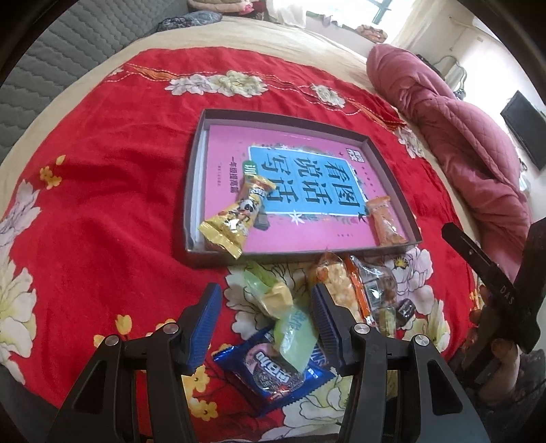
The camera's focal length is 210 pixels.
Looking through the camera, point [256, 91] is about 35.3 cm away.
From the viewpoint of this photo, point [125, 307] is 14.3 cm away.
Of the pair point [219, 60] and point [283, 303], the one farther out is point [219, 60].
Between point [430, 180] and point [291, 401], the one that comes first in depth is point [291, 401].
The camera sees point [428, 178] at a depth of 42.2 cm.
